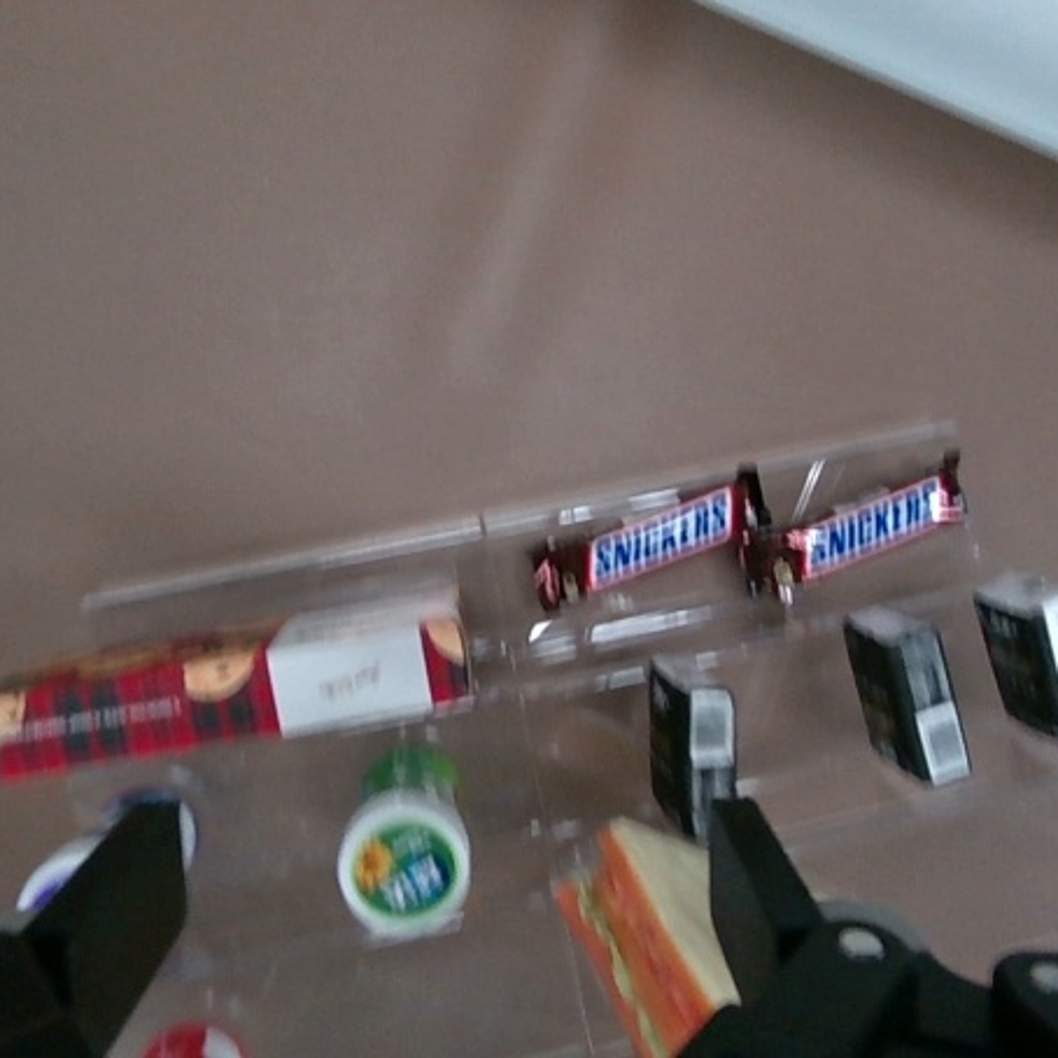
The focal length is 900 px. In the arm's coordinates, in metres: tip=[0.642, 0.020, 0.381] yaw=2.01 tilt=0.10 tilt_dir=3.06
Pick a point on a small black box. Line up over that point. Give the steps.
Small black box: pixel (898, 651)
Spot straight below the gripper: (467, 565)
Error right in the image ≈ 0.198 m
Error up in the image ≈ -0.031 m
Image right, in the arm's axes = (cos(yaw), sin(yaw)) = (cos(2.01), sin(2.01)) = (-0.425, 0.905)
Image up, in the arm's axes = (-sin(yaw), cos(yaw)) = (-0.905, -0.425)
Move = error right × image right + error up × image up = 0.198 × (-0.425, 0.905) + (-0.031) × (-0.905, -0.425) = (-0.056, 0.192) m
New position = tip + move = (0.642, 0.020) + (-0.056, 0.192) = (0.586, 0.212) m
Distance to move = √((-0.056)² + 0.192²) = 0.200 m
Already lined up (within 0.02 m)? 0.200 ≥ 0.02, so no
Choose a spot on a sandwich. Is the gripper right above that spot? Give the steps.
Sandwich: pixel (637, 912)
Spot straight below the gripper: (467, 565)
Error right in the image ≈ 0.065 m
Error up in the image ≈ -0.118 m
Image right, in the arm's axes = (cos(yaw), sin(yaw)) = (cos(2.01), sin(2.01)) = (-0.425, 0.905)
Image up, in the arm's axes = (-sin(yaw), cos(yaw)) = (-0.905, -0.425)
Move = error right × image right + error up × image up = 0.065 × (-0.425, 0.905) + (-0.118) × (-0.905, -0.425) = (0.079, 0.109) m
New position = tip + move = (0.642, 0.020) + (0.079, 0.109) = (0.721, 0.129) m
Distance to move = √(0.079² + 0.109²) = 0.135 m
Lined up (within 0.02 m)? 0.135 ≥ 0.02, so no
